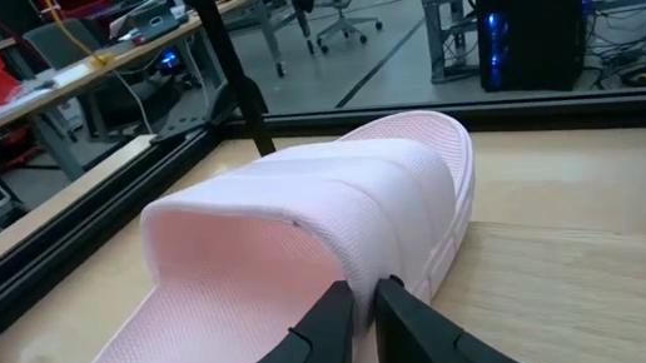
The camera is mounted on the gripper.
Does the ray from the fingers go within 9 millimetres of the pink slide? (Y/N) N
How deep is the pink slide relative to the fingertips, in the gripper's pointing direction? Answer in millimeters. About 12 millimetres
